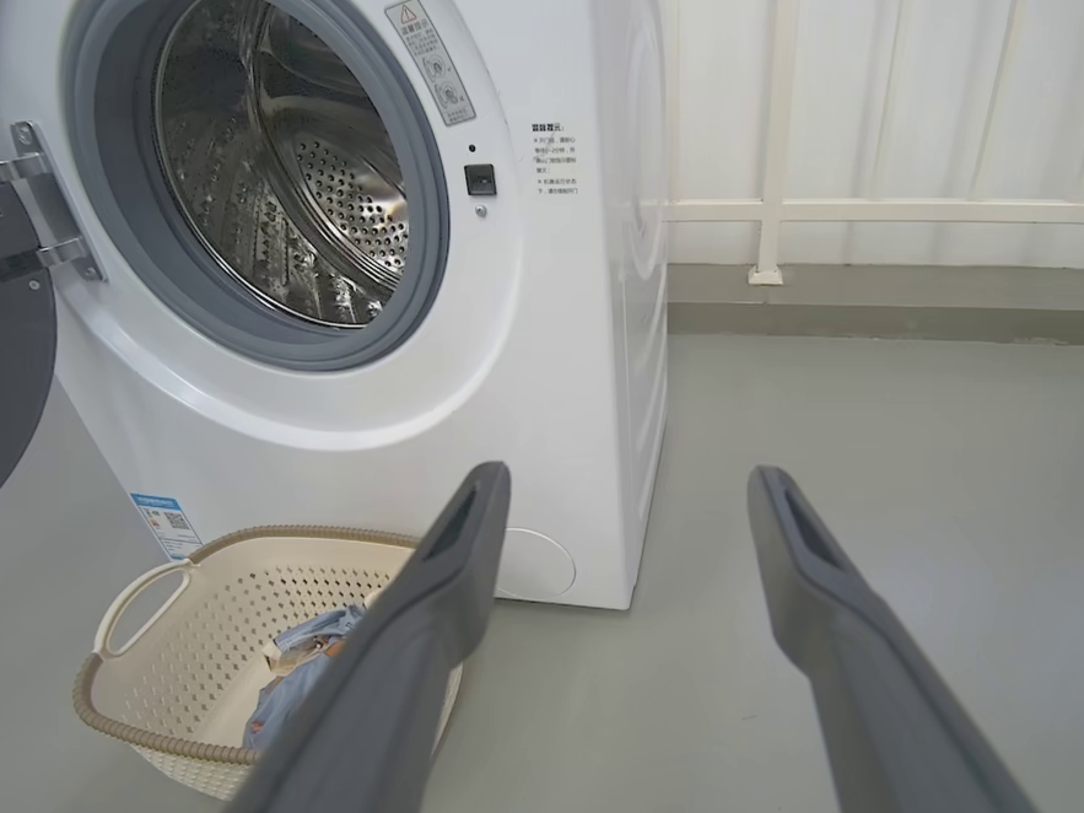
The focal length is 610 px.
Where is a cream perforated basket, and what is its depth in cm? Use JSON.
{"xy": [182, 653], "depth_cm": 54.8}
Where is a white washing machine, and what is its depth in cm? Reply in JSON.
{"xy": [561, 372], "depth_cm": 47.9}
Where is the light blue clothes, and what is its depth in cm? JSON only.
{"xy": [297, 666], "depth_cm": 49.2}
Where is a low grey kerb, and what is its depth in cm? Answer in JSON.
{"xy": [991, 302], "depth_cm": 108.6}
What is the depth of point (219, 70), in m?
0.559
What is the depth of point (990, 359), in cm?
107.1
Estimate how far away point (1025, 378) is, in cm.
100.5
